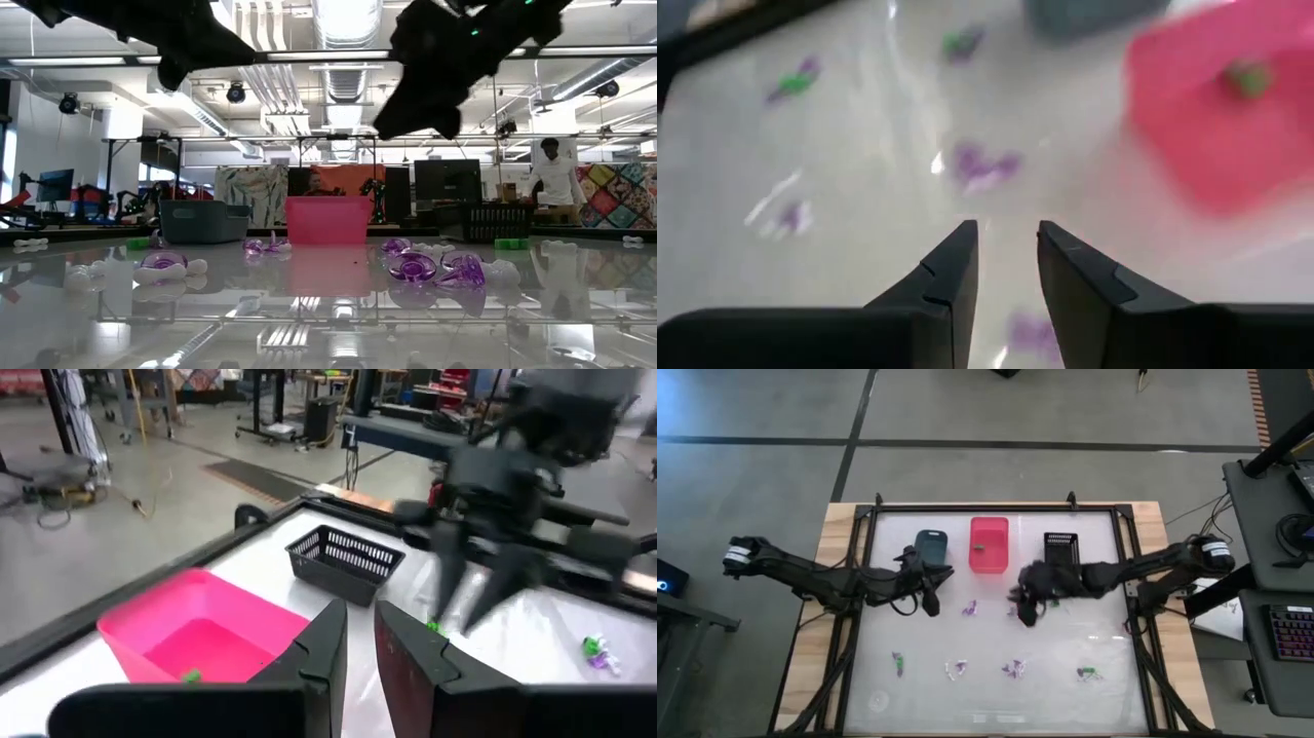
Distance from camera: which is greater, the point at x=279, y=415 or the point at x=20, y=552? Reply in plain English. The point at x=279, y=415 sits farther back.
Distance from camera: which is greater, the point at x=213, y=543 or the point at x=130, y=438? Reply in plain English. The point at x=130, y=438 sits farther back.
Distance from camera: which is greater, the point at x=256, y=566 or the point at x=523, y=662? Reply in plain English. The point at x=256, y=566 sits farther back.
